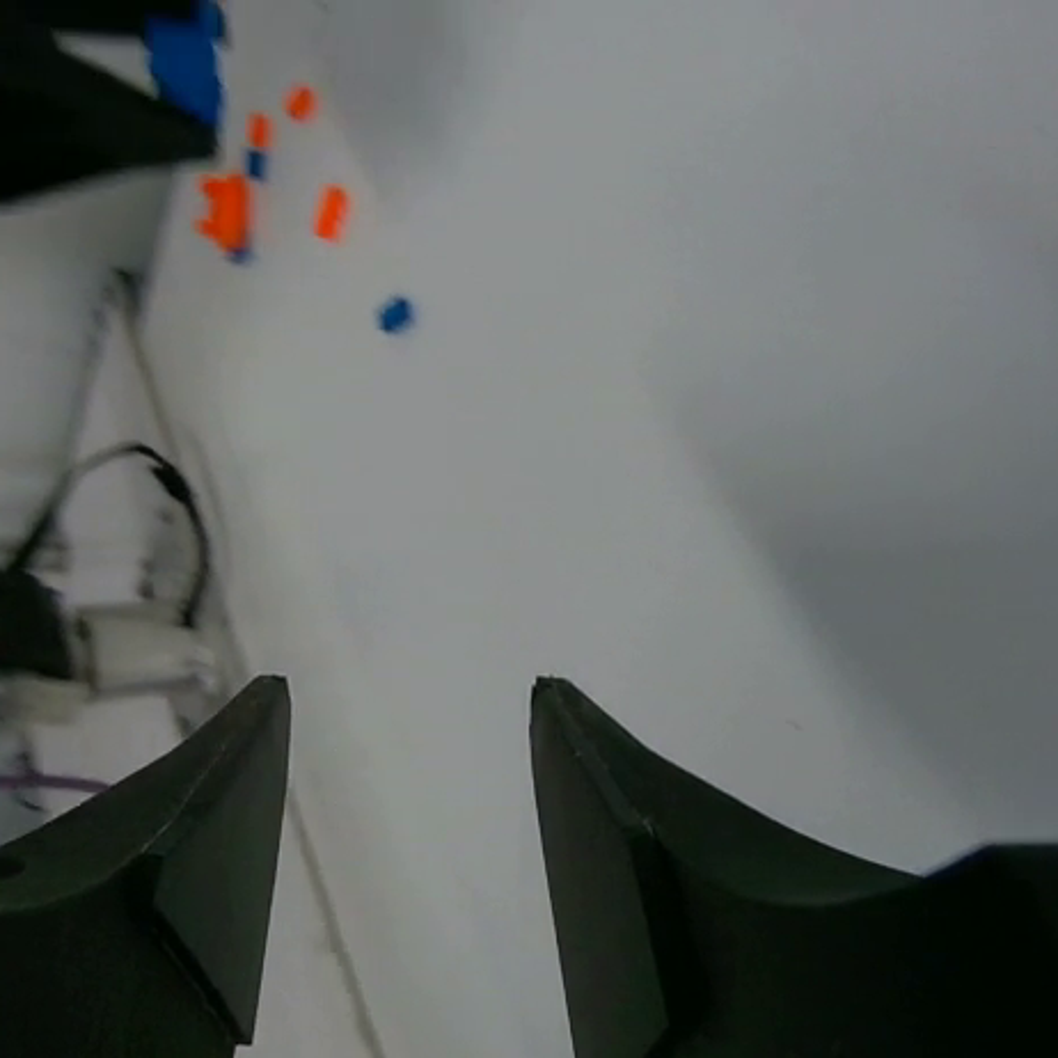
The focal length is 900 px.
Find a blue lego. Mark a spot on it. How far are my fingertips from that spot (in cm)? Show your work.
Where the fingertips would meet: at (409, 692), depth ≈ 14.9 cm
Blue lego: at (184, 46), depth ≈ 26.5 cm
Forward = object depth - fingertip depth = 26.5 - 14.9 = 11.6 cm
Right of the fingertips ≈ -6.9 cm
Down from the fingertips ≈ -17.4 cm
Distance = √(forward² + right² + down²) = √(11.6² + (-6.9)² + (-17.4)²) = 22.0 cm
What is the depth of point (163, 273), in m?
0.66
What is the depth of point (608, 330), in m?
0.30
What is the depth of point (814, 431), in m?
0.24
